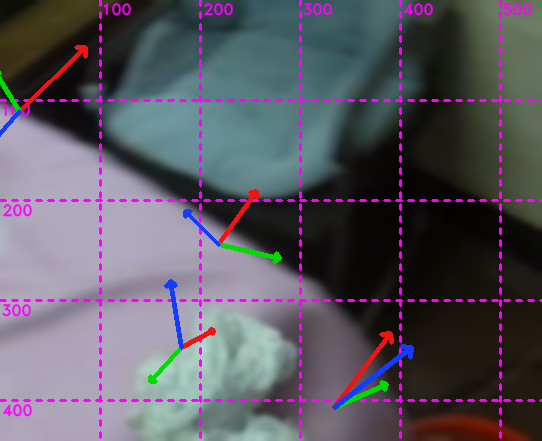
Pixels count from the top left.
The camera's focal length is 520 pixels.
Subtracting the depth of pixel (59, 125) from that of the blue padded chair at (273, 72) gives -42.3 cm.
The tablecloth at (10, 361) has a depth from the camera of 25.3 cm.
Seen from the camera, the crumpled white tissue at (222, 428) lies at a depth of 11.1 cm.
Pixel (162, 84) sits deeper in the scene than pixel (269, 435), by 87.7 cm.
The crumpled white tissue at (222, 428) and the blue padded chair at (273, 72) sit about 88.0 cm from each other.
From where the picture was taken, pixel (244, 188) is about 75.5 cm away.
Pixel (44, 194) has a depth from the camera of 33.9 cm.
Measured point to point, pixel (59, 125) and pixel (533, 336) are 129.8 cm apart.
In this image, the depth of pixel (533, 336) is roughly 100.9 cm.
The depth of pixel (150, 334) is 24.6 cm.
